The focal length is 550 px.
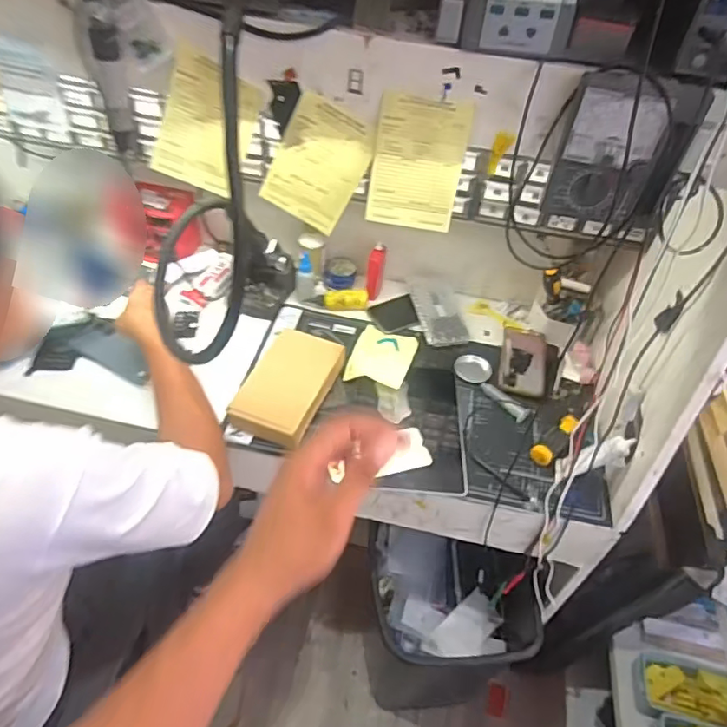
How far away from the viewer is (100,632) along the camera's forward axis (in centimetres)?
78.1

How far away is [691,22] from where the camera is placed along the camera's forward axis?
0.523 m

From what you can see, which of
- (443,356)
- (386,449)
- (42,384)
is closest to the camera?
(386,449)

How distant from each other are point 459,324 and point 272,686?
3.102 ft

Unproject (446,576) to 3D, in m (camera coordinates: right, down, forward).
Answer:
(0.173, 0.445, 1.154)

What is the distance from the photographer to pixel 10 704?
0.681m

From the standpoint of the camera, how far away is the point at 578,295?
102.4cm

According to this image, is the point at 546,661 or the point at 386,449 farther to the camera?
the point at 546,661

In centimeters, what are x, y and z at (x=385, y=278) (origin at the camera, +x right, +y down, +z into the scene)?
(4.6, -17.6, 114.9)

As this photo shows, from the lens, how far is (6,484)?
0.513 metres

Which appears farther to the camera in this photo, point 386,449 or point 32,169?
point 32,169

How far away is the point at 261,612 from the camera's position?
366 mm

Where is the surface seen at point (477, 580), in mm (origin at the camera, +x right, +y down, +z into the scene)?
(235, 448, 1139)

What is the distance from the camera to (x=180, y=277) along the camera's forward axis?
3.353 feet

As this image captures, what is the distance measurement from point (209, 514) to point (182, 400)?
17.2 centimetres

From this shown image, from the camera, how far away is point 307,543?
1.207 feet

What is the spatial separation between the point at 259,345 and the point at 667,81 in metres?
0.702

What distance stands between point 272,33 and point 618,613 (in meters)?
1.104

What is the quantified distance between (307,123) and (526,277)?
1.922 ft

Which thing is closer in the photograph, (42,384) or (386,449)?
(386,449)

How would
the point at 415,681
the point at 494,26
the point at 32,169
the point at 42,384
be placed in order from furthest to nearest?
the point at 415,681 → the point at 32,169 → the point at 42,384 → the point at 494,26

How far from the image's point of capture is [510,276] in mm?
1094

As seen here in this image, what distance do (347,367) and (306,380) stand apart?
97 millimetres
